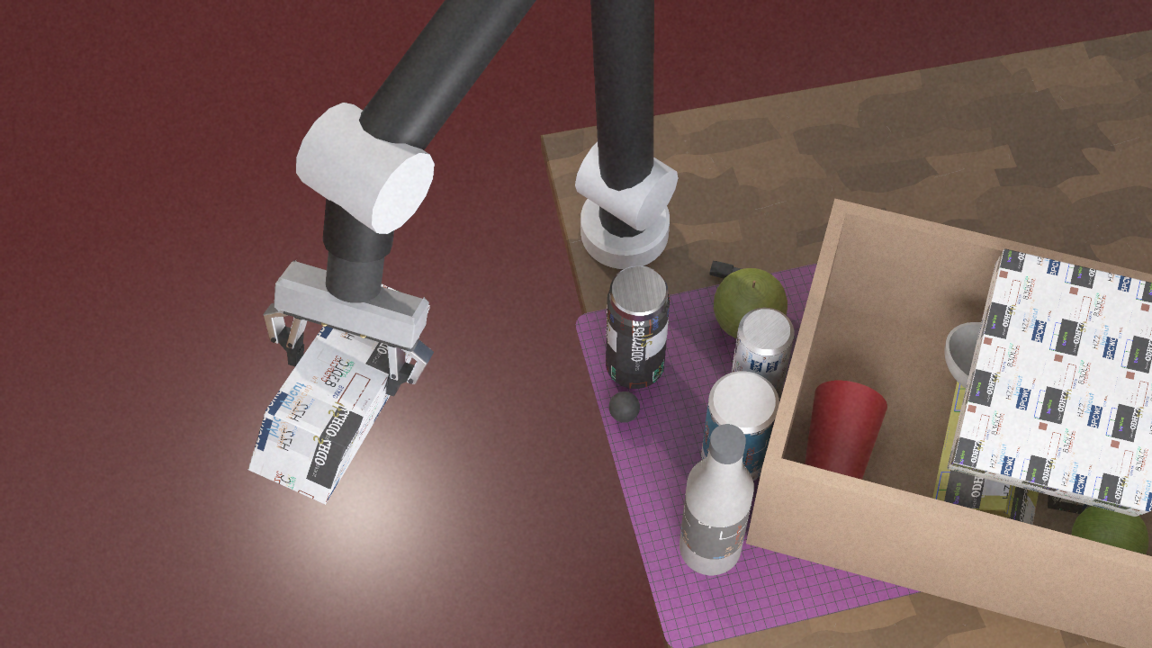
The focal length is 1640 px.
If I'm looking through this camera, how far away is the jar at 636,327? Answer: 1.57 meters, roughly.
Can you tell if the surface at 623,639 is more than 1 meter away from the camera? (Y/N) Answer: Y.
The ball at 624,407: how much farther than the box at 323,413? Answer: About 0.32 meters further away.
How far from the camera would you say the can at 744,410 is? Answer: The can at 744,410 sits about 1.53 meters away.
